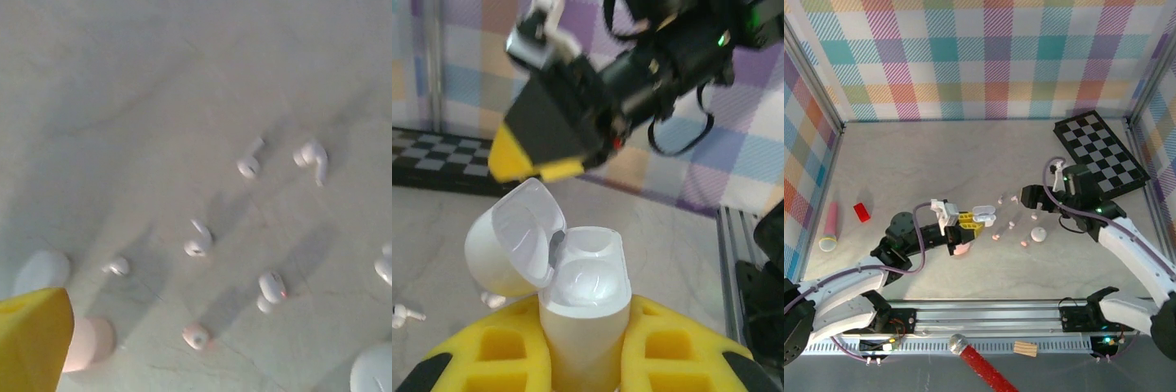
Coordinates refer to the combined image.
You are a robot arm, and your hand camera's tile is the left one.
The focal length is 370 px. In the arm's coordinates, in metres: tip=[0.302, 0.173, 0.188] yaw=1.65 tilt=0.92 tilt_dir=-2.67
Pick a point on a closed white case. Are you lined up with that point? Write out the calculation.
Closed white case: pixel (386, 371)
Spot straight below the gripper: (358, 307)
Error right in the picture ~ 0.013 m
Error up in the picture ~ -0.033 m
Picture right, in the arm's axes = (cos(yaw), sin(yaw)) = (cos(1.65), sin(1.65)) = (-0.079, 0.997)
Picture up, in the arm's axes = (-sin(yaw), cos(yaw)) = (-0.997, -0.079)
Move = error right * picture right + error up * picture up = 0.013 * (-0.079, 0.997) + (-0.033) * (-0.997, -0.079) = (0.032, 0.016) m
Goal = tip + move = (0.302, 0.173) + (0.032, 0.016) = (0.334, 0.189) m
Length of the move = sqrt(0.032**2 + 0.016**2) = 0.036 m
Lined up (within 0.02 m)? 0.036 >= 0.02, so no
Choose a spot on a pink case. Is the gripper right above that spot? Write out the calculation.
Pink case: pixel (89, 343)
Spot straight below the gripper: (358, 307)
Error right in the picture ~ -0.212 m
Error up in the picture ~ -0.025 m
Picture right, in the arm's axes = (cos(yaw), sin(yaw)) = (cos(1.65), sin(1.65)) = (-0.079, 0.997)
Picture up, in the arm's axes = (-sin(yaw), cos(yaw)) = (-0.997, -0.079)
Move = error right * picture right + error up * picture up = -0.212 * (-0.079, 0.997) + (-0.025) * (-0.997, -0.079) = (0.042, -0.209) m
Goal = tip + move = (0.302, 0.173) + (0.042, -0.209) = (0.344, -0.036) m
Length of the move = sqrt(0.042**2 + (-0.209)**2) = 0.213 m
Lined up (within 0.02 m)? 0.213 >= 0.02, so no
